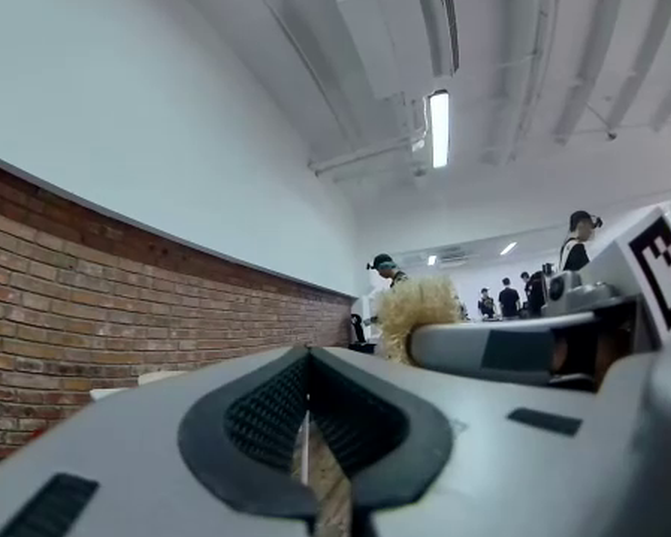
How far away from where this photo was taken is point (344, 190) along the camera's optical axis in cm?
365.0

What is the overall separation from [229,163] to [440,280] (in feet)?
4.970

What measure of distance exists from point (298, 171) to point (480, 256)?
478.5 cm

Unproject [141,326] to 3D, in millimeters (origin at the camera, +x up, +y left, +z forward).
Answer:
(-303, 880, 824)

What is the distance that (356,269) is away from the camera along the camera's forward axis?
12.365ft

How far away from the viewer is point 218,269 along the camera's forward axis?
1317 mm

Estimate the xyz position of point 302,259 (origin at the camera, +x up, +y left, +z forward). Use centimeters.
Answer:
(8.1, 30.5, 209.0)

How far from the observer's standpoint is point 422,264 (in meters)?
4.940

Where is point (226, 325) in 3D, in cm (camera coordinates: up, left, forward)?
(-37.9, 68.3, 133.8)

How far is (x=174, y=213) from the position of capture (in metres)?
0.898

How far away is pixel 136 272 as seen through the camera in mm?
822

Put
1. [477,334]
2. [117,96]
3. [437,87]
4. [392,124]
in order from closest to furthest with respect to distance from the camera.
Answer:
1. [477,334]
2. [117,96]
3. [437,87]
4. [392,124]

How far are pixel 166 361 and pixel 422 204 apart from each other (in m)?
4.003

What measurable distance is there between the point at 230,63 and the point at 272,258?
165.8 centimetres

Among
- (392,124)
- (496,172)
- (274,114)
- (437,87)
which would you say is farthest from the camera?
(496,172)

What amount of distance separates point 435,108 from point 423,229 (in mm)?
2159

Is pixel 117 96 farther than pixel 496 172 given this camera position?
No

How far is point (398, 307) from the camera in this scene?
14.1 cm

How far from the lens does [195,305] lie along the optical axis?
112.8cm

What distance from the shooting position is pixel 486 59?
1599 millimetres

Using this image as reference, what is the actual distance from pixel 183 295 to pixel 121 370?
19.02 inches

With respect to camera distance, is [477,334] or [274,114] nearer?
[477,334]

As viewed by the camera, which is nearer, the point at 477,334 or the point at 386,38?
the point at 477,334
